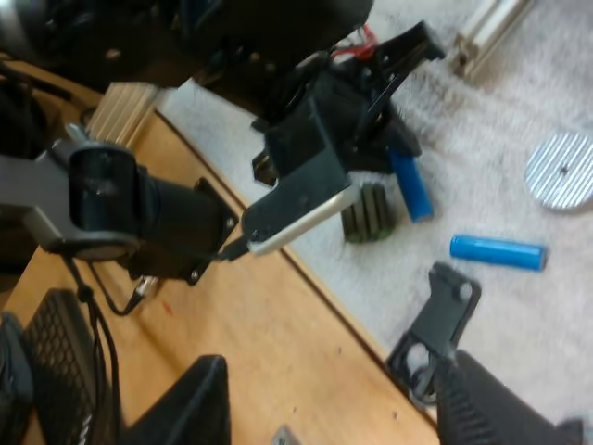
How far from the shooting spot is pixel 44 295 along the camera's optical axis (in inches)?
29.79

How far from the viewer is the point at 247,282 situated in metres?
0.553

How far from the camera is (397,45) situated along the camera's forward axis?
0.358 m

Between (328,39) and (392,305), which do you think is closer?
(328,39)

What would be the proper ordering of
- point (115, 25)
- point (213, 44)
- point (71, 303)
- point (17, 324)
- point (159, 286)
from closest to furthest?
point (115, 25) < point (213, 44) < point (159, 286) < point (71, 303) < point (17, 324)

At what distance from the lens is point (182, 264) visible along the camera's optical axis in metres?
0.572

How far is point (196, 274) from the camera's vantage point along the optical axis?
1.941 feet

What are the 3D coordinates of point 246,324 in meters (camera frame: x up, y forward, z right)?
(-0.090, 0.545, -0.055)

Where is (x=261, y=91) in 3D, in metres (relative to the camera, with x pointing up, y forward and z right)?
(0.084, 0.337, -0.025)

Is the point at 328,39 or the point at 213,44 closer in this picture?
the point at 213,44

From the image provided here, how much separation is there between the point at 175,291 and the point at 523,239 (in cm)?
36.4

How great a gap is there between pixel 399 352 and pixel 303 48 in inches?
9.52

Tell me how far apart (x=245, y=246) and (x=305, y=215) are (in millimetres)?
55

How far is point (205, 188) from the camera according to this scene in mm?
607

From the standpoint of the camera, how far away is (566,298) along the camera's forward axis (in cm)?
38.5

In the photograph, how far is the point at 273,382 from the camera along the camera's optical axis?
1.688ft

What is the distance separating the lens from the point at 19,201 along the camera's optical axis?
0.404 m

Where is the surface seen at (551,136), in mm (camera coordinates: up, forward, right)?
(68, 407, 178)

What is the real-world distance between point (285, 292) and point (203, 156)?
0.641ft

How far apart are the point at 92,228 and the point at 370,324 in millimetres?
236

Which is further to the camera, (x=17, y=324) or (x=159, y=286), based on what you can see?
(x=17, y=324)

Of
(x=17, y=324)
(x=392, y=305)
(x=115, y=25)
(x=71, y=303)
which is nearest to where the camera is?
(x=115, y=25)

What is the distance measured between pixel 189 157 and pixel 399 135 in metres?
0.306
